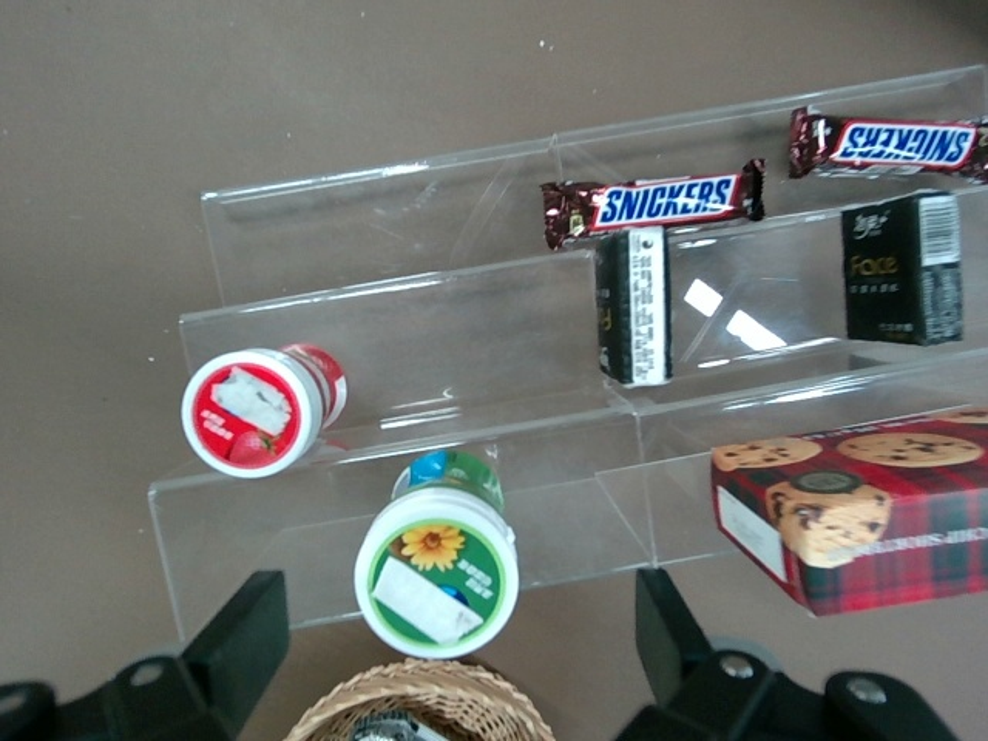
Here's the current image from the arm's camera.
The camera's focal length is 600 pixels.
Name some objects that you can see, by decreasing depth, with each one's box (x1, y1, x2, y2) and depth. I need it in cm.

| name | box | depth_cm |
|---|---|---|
| woven wicker basket | [286, 659, 554, 741] | 43.3 |
| clear acrylic display stand | [150, 68, 988, 636] | 41.6 |
| Snickers candy bar | [542, 159, 766, 250] | 37.9 |
| Snickers candy bar | [789, 108, 988, 184] | 37.4 |
| small black box | [841, 191, 962, 346] | 29.0 |
| small black box | [596, 227, 672, 386] | 28.0 |
| red white round container | [182, 344, 347, 479] | 24.9 |
| red plaid cookie box | [712, 408, 988, 614] | 20.1 |
| green white round container | [354, 451, 519, 659] | 19.5 |

